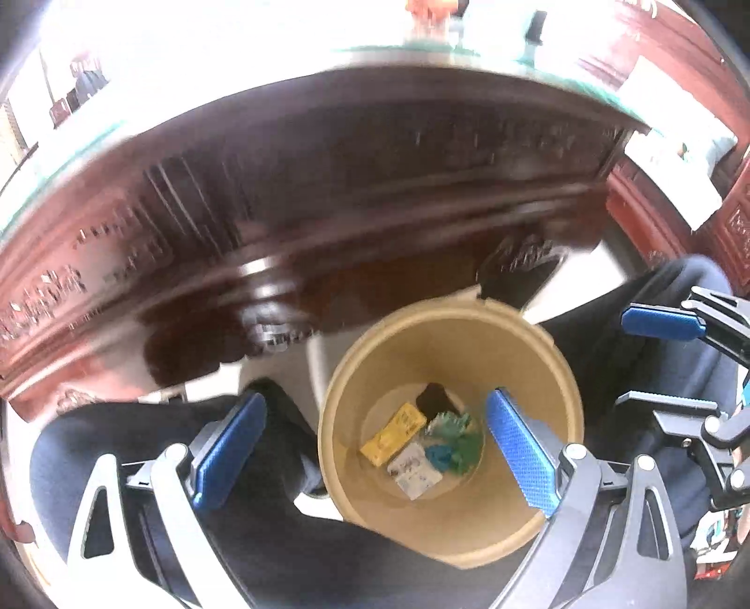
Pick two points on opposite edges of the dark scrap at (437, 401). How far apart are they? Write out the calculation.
Real size ≈ 5.4 cm
Edge pixels: (421, 413), (448, 395)
Size in pixels = sqrt((448 - 421)^2 + (413 - 395)^2) = 32 px
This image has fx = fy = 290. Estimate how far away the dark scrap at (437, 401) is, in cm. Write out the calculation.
Depth = focal length * real size / size in pixels = 290 * 5.4 / 32 = 48.9 cm
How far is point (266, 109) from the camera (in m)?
0.10
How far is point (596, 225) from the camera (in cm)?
33.8
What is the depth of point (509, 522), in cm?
23.5
